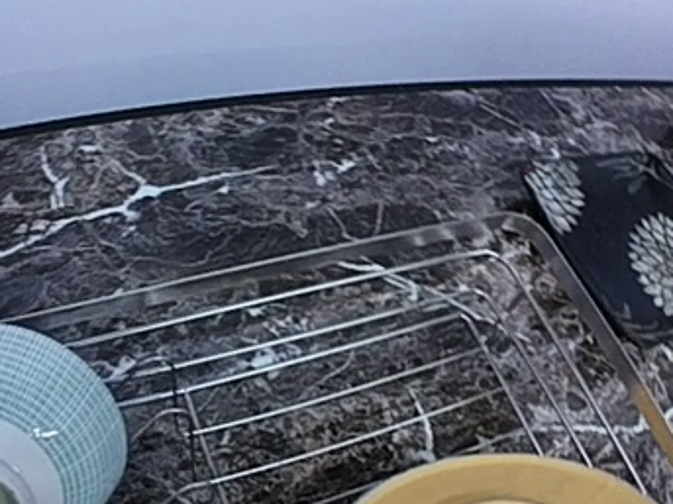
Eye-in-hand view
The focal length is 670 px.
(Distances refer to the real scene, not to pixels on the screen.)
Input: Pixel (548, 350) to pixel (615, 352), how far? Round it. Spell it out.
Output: Six centimetres
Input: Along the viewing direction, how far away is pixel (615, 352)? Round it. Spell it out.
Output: Forty-nine centimetres
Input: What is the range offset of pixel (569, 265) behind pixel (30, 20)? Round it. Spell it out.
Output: Seven centimetres
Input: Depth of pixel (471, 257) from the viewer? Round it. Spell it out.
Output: Fifty-one centimetres
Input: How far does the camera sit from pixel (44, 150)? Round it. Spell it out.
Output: Forty-nine centimetres
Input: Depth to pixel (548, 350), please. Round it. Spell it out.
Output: Forty-seven centimetres
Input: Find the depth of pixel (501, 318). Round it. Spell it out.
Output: Forty-eight centimetres
